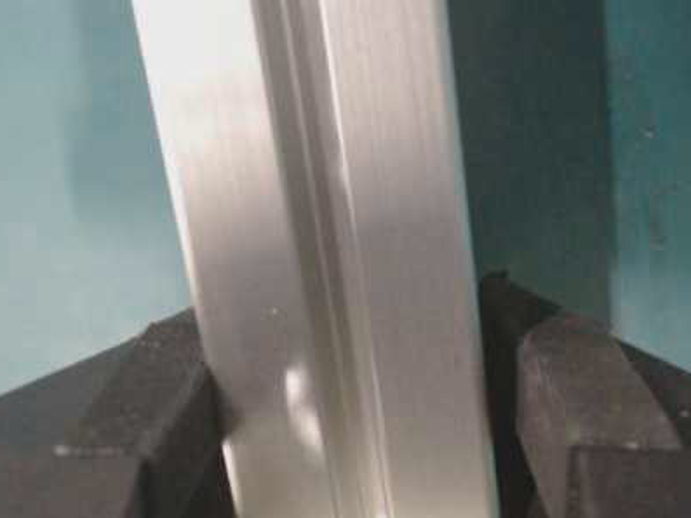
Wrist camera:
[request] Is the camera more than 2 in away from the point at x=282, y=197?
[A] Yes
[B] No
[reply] [A] Yes
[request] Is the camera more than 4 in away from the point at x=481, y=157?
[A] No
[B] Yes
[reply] [B] Yes
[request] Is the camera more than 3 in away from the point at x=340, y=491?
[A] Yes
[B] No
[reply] [A] Yes
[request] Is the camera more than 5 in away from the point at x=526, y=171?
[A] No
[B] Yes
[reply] [B] Yes
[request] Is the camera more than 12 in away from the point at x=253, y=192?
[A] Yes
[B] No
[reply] [B] No
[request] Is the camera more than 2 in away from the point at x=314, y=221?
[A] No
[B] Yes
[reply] [B] Yes
